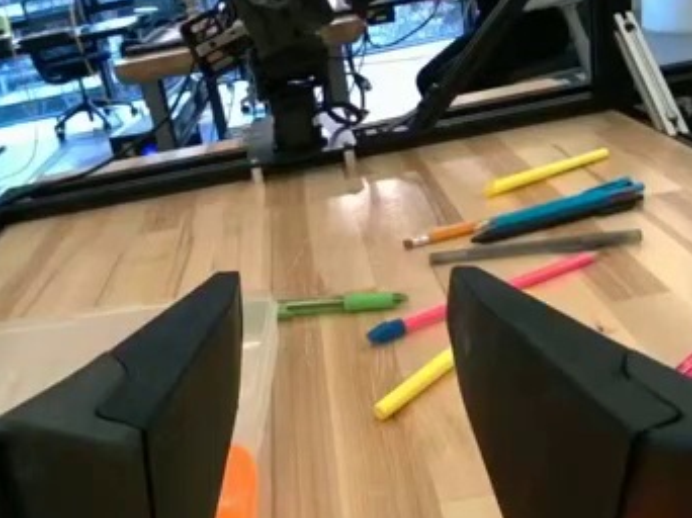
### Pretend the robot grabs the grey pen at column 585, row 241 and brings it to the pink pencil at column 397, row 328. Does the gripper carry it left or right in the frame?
Left.

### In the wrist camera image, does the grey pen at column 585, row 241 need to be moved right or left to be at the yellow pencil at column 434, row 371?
Left.

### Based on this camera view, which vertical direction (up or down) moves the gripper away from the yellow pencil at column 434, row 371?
Up.

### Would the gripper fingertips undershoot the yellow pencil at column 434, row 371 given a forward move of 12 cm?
Yes.

